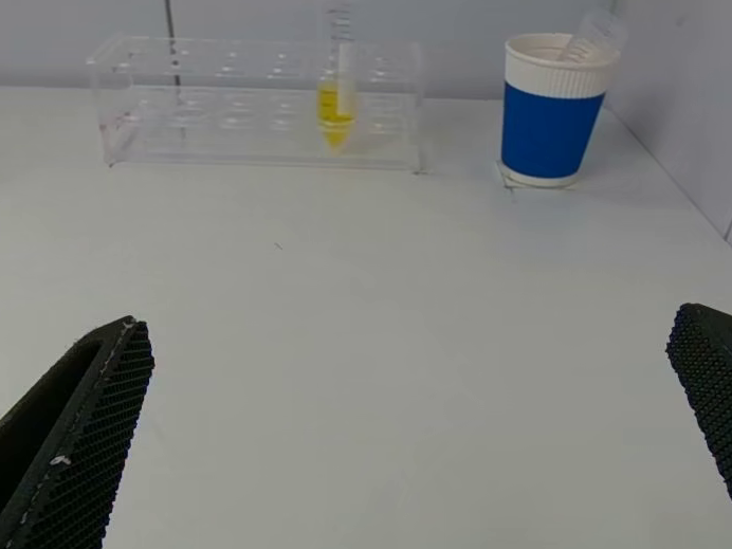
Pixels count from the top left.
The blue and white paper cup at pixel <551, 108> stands 9.1 cm high.
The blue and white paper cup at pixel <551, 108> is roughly 6.4 cm across.
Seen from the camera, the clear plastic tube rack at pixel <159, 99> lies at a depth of 57.4 cm.
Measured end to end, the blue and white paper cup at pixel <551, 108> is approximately 11.1 cm.
